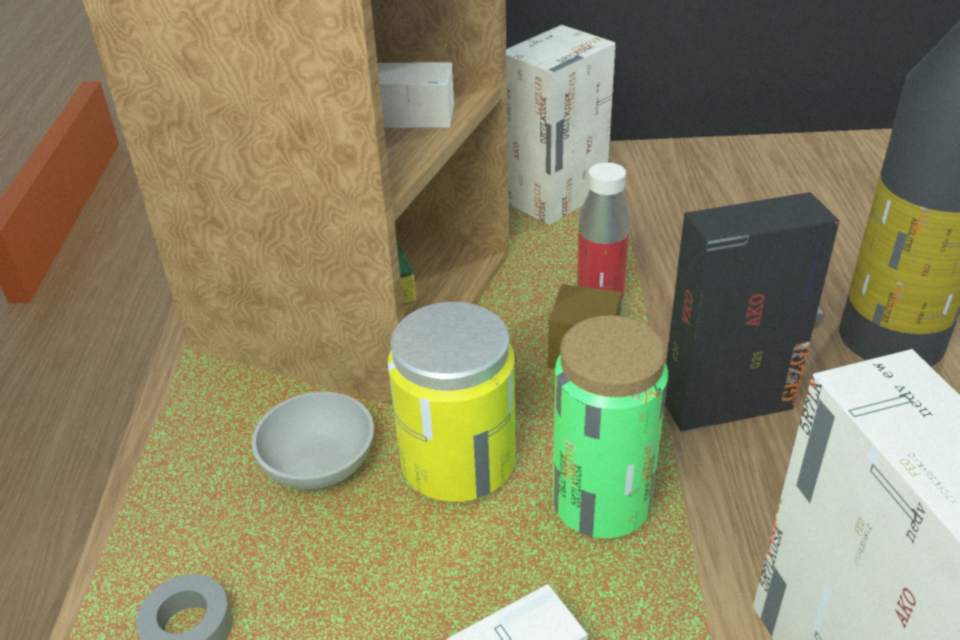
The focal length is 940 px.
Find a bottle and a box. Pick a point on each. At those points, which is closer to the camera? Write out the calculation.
Bottle: pixel (604, 231), depth ~ 78.4 cm
Box: pixel (557, 119), depth ~ 90.0 cm
Depths: 78.4 < 90.0
Answer: bottle
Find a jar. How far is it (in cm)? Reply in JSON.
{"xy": [453, 400], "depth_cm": 61.7}
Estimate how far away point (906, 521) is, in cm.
43.1
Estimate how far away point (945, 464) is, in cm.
43.0
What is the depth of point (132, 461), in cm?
73.0
